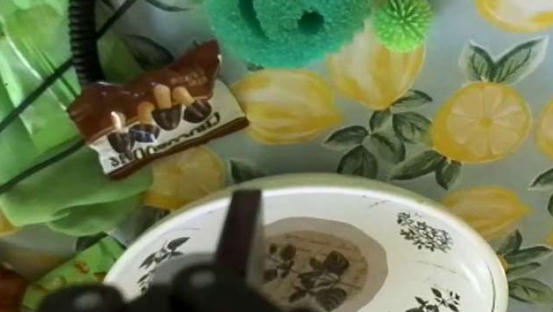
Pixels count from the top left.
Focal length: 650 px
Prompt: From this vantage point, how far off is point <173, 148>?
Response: 465 mm

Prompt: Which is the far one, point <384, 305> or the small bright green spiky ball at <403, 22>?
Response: Point <384, 305>

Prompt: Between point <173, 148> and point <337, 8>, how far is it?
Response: 164 mm

